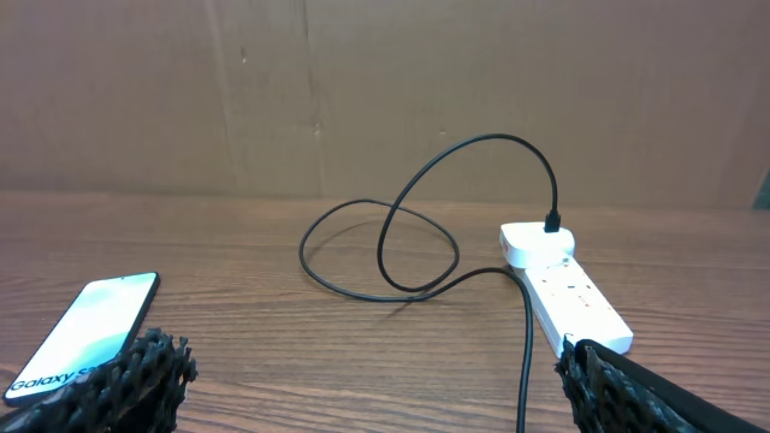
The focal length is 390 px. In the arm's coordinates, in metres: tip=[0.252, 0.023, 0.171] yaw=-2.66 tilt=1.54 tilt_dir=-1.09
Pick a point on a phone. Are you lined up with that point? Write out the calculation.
Phone: at (94, 331)
Where the gripper would land if it went straight down: below the picture
Offset right in the picture ≈ -0.269 m
Offset up in the picture ≈ 0.200 m
Picture right, in the arm's axes = (cos(yaw), sin(yaw)) = (cos(-2.66), sin(-2.66)) = (-0.886, -0.463)
Picture up, in the arm's axes = (-sin(yaw), cos(yaw)) = (0.463, -0.886)
Move = offset right * picture right + offset up * picture up = -0.269 * (-0.886, -0.463) + 0.200 * (0.463, -0.886) = (0.331, -0.053) m
Target = tip + move = (0.252, 0.023) + (0.331, -0.053) = (0.583, -0.030) m
Length of the move = sqrt(0.331^2 + (-0.053)^2) = 0.335 m
Lined up (within 0.02 m)? 0.335 >= 0.02, so no
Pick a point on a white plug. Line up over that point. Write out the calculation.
White plug: at (575, 313)
Where the gripper would land if it went straight down: below the picture
Offset right in the picture ≈ 0.169 m
Offset up in the picture ≈ 0.202 m
Picture right, in the arm's axes = (cos(yaw), sin(yaw)) = (cos(-2.66), sin(-2.66)) = (-0.886, -0.463)
Picture up, in the arm's axes = (-sin(yaw), cos(yaw)) = (0.463, -0.886)
Move = offset right * picture right + offset up * picture up = 0.169 * (-0.886, -0.463) + 0.202 * (0.463, -0.886) = (-0.056, -0.257) m
Target = tip + move = (0.252, 0.023) + (-0.056, -0.257) = (0.196, -0.234) m
Length of the move = sqrt((-0.056)^2 + (-0.257)^2) = 0.263 m
Lined up before moving (within 0.02 m)? 0.263 >= 0.02, so no
